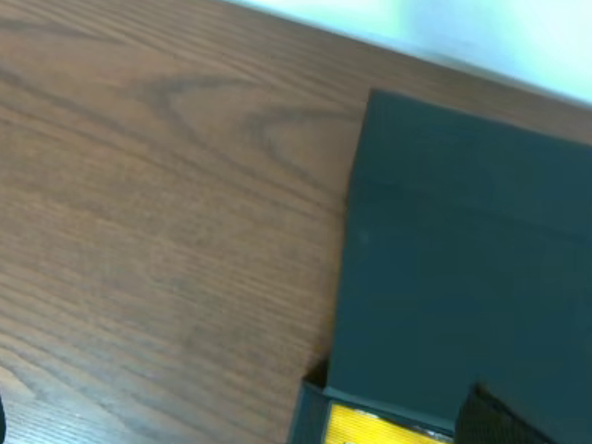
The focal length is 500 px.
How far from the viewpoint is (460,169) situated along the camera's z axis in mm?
423

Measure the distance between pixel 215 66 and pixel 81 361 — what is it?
25.8 cm

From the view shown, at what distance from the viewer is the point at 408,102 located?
429mm

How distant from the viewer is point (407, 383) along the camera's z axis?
30.4 cm

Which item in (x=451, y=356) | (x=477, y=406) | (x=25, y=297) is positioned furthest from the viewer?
(x=25, y=297)

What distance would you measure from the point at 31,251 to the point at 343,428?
0.845ft

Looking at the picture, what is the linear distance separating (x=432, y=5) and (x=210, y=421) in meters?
0.360

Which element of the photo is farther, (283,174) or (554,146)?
(554,146)

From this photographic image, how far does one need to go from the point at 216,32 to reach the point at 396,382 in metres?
0.308

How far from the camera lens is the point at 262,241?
385 millimetres

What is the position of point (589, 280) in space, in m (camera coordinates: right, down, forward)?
(0.214, 0.044, 0.395)

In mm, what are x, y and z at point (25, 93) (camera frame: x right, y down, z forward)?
(-222, -106, 380)

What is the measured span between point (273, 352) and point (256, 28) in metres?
0.269

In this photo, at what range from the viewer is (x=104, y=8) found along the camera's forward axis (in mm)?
407

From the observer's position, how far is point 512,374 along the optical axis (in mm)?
328

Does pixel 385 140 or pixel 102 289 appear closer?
pixel 102 289

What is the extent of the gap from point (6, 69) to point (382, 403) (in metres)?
0.381

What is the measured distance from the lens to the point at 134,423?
34.2 centimetres

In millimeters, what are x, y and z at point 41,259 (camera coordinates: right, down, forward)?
(-195, 29, 355)

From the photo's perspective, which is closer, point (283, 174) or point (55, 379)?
point (55, 379)

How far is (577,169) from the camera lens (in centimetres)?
43.8

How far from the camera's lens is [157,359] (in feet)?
1.162

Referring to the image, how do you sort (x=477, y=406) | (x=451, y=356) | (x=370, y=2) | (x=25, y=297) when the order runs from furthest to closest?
(x=370, y=2), (x=25, y=297), (x=451, y=356), (x=477, y=406)
